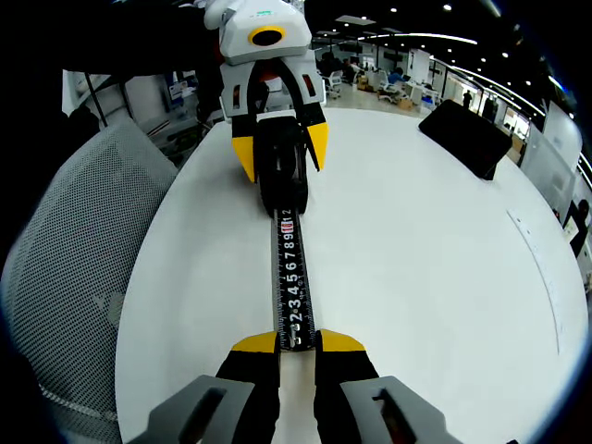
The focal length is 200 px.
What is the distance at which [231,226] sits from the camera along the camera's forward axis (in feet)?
0.645

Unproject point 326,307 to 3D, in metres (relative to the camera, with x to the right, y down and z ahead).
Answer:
(0.021, 0.055, 0.139)

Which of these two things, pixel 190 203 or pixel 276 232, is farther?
pixel 190 203

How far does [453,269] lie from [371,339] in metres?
0.110

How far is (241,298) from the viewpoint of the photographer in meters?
0.147

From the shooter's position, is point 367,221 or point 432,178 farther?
point 432,178

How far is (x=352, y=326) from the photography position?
0.128 meters

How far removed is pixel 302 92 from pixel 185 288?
212 mm

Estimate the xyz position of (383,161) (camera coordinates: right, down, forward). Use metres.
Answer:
(0.128, -0.110, 0.262)

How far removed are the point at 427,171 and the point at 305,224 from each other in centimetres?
21.9

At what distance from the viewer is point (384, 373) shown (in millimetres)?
103

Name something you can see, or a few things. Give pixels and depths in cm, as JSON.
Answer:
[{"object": "tape case", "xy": [279, 176], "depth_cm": 17.3}, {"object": "blade", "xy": [289, 277], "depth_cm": 14.2}]

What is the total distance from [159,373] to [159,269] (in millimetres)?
106

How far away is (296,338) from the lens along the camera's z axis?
0.110 meters

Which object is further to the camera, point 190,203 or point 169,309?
point 190,203

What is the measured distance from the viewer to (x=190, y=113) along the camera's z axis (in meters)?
0.895

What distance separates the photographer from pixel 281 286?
138 mm

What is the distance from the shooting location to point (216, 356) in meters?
0.116
